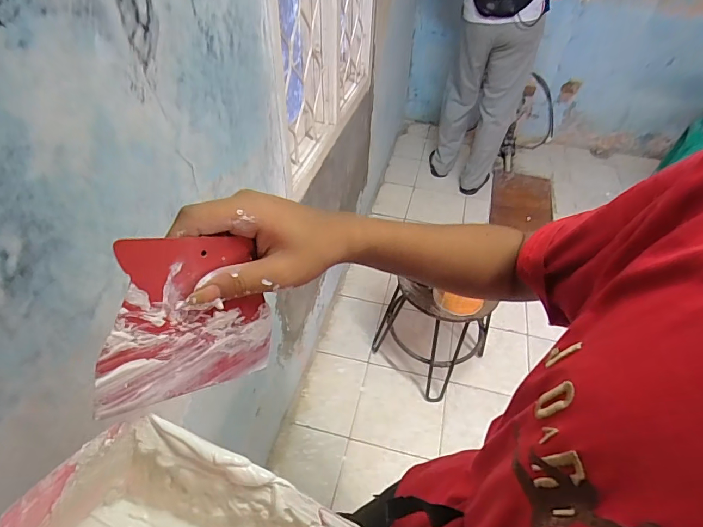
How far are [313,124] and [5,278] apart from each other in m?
1.05

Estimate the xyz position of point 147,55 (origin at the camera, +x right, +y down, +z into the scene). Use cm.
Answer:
(-23.5, -23.9, 49.1)

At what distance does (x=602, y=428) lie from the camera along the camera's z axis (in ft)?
0.73

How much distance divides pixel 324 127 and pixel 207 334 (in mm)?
1166

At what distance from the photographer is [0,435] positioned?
413 mm

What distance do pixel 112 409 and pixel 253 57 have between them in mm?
648

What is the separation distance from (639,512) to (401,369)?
4.695 feet

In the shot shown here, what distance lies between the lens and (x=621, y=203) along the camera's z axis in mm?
312

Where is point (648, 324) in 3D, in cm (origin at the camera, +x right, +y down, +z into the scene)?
(16.1, 3.3, 23.1)

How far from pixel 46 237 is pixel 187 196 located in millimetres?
218

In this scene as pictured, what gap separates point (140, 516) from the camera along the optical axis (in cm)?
29.1

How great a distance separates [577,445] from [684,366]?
69 millimetres

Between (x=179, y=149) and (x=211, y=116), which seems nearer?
(x=179, y=149)

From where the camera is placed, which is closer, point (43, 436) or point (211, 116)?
point (43, 436)

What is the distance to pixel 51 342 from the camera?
0.45 metres

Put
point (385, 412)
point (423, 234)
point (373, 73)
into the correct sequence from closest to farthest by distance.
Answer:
point (423, 234)
point (385, 412)
point (373, 73)

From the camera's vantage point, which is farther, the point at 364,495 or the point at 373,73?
the point at 373,73

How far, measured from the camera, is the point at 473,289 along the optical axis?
0.45 m

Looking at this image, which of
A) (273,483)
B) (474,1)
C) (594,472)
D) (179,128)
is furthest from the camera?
(474,1)

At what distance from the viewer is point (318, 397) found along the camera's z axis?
1.49 m

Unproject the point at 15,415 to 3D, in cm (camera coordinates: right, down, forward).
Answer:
(-33.5, 15.1, 42.4)

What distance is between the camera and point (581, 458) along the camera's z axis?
229 mm

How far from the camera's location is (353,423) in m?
1.43
